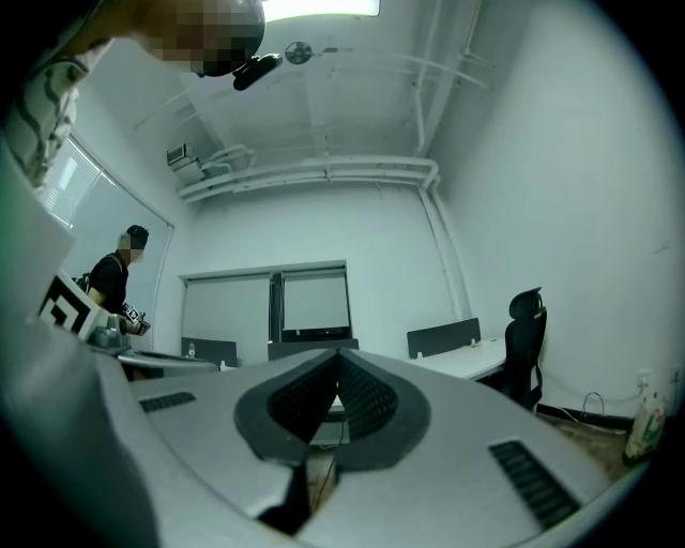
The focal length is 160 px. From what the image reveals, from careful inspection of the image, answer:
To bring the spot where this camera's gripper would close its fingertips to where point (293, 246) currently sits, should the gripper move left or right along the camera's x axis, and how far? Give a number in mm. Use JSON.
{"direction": "left", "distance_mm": 499}

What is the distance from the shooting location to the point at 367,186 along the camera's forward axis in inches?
78.70

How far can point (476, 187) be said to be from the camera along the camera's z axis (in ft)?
4.358

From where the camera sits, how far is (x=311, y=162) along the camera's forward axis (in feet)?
5.111

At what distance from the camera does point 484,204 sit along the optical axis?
4.197 feet

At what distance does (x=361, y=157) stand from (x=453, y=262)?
5.110 ft

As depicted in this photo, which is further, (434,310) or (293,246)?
(293,246)

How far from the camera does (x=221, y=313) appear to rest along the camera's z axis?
157.6 cm

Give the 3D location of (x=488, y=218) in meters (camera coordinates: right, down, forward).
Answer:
(1.490, -0.531, 1.253)

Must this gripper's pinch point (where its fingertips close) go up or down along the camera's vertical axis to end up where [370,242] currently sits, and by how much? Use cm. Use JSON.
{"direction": "up", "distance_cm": 36.9}

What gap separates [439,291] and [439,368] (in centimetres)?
86.4

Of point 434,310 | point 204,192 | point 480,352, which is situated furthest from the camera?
point 204,192

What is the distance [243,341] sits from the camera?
1.493m

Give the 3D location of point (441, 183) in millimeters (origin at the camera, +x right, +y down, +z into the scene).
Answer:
(1419, -1239, 1902)

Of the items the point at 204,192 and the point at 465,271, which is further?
the point at 204,192

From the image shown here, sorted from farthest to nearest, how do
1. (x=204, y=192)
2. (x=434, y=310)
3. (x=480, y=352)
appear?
(x=204, y=192) > (x=434, y=310) > (x=480, y=352)

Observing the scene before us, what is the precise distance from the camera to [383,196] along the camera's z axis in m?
1.947

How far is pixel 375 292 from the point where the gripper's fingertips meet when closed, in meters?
1.484

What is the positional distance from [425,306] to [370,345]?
665 millimetres

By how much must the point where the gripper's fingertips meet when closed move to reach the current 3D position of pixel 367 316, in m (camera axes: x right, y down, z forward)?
(0.259, 0.365, 1.363)

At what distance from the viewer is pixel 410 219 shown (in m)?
1.830

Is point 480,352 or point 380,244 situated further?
point 380,244

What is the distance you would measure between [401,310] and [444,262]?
2.449ft

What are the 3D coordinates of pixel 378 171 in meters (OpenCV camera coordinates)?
(0.449, -1.188, 1.727)

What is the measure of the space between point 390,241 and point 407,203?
651 mm

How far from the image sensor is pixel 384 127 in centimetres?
180.7

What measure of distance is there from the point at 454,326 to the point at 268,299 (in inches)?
74.63
